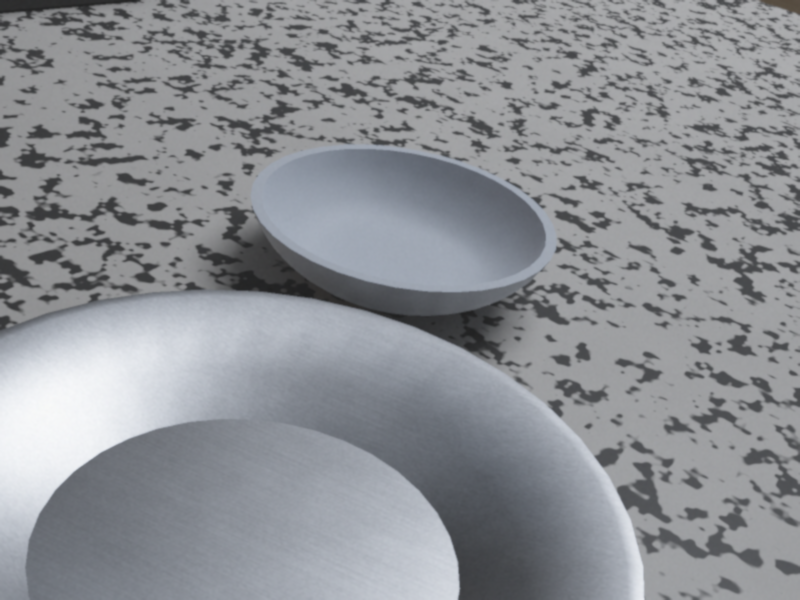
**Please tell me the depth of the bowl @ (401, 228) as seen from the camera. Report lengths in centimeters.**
34.2 centimeters

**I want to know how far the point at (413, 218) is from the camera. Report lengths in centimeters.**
34.7 centimeters

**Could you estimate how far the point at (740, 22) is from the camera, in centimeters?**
62.9 centimeters

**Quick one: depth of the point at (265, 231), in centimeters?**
29.7 centimeters

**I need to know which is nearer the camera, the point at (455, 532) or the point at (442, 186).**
the point at (455, 532)

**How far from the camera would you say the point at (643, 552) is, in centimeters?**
24.2 centimeters

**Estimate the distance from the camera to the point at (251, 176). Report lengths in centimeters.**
36.5 centimeters

